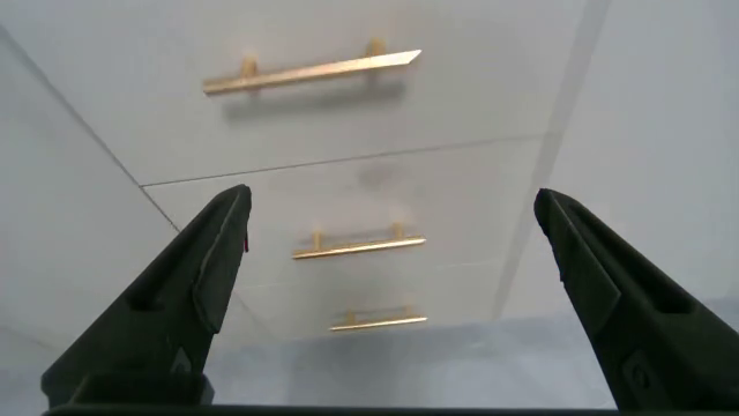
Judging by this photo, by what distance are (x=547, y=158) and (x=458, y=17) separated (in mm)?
180

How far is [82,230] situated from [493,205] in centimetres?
44.3

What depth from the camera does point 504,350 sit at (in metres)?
0.753

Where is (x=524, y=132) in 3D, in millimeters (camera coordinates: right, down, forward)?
(143, -69, 340)

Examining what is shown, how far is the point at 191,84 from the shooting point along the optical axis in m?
0.277

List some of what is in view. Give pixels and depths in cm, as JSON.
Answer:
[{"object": "drawer handles", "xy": [358, 245], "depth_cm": 44.0}]

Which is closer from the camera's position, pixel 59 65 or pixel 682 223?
pixel 59 65

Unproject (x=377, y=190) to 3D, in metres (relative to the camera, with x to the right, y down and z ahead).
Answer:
(0.010, -0.019, 0.381)

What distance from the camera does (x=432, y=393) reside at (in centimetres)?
72.8

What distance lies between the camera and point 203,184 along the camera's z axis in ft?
1.168

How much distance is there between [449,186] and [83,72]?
0.319 m

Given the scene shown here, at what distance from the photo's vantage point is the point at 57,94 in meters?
0.274

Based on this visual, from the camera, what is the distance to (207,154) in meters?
0.328

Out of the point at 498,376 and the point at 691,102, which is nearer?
the point at 691,102

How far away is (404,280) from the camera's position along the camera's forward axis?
1.715ft

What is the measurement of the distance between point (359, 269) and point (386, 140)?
21.6 cm

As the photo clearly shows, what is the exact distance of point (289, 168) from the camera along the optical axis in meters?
0.349

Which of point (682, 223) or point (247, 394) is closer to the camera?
point (682, 223)
